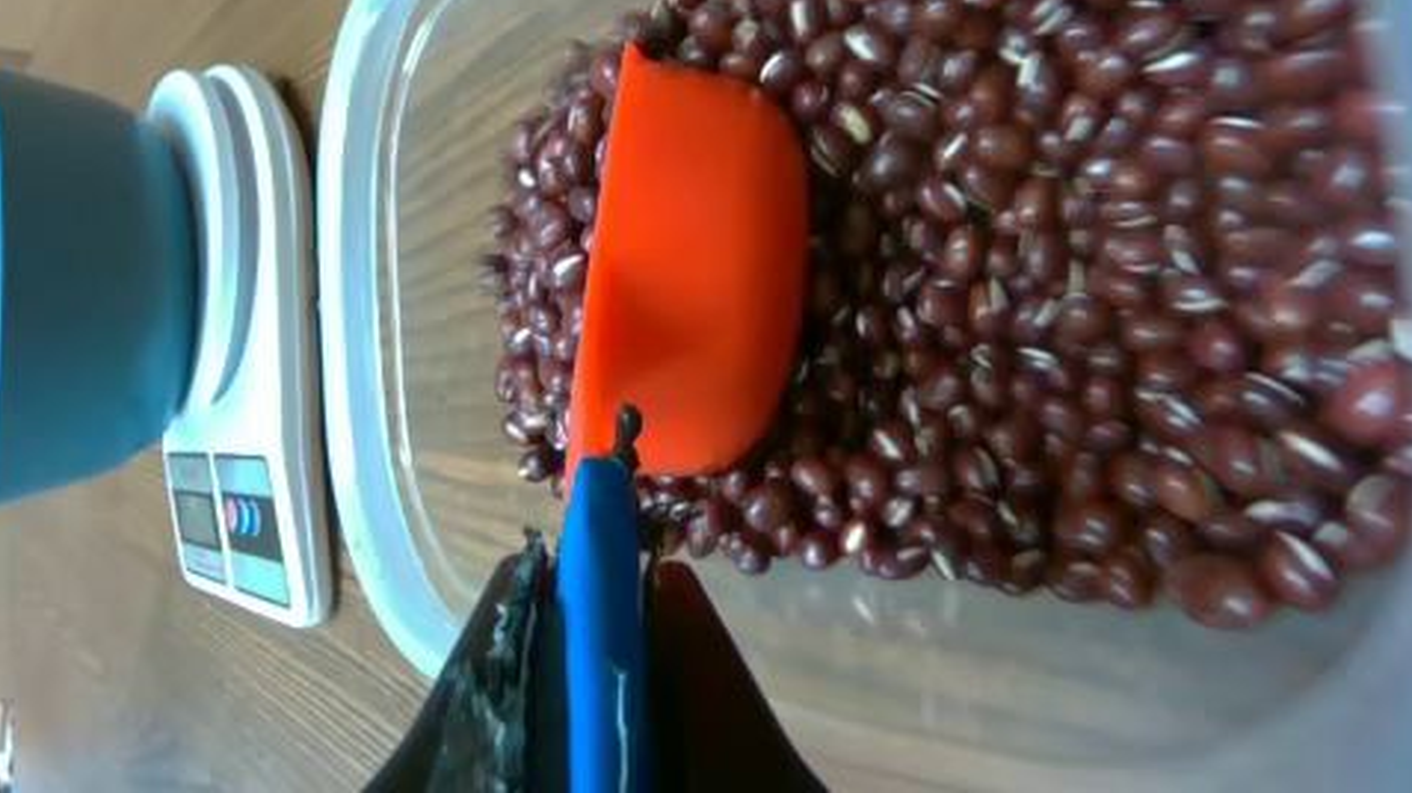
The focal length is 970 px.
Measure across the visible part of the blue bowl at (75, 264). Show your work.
True span ≈ 13.8 cm
Opposite edges: (75, 93), (75, 480)
Span in pixels = 480 - 93 = 387 px
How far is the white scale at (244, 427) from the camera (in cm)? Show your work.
True span ≈ 21.2 cm
Opposite edges: (223, 66), (254, 609)
Span in pixels = sqrt((254 - 223)^2 + (609 - 66)^2) = 544 px
Depth = focal length * true span / span in pixels = 970 * 21.2 / 544 = 37.8 cm
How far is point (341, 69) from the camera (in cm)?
16.3
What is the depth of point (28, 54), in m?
1.007
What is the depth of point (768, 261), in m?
0.127
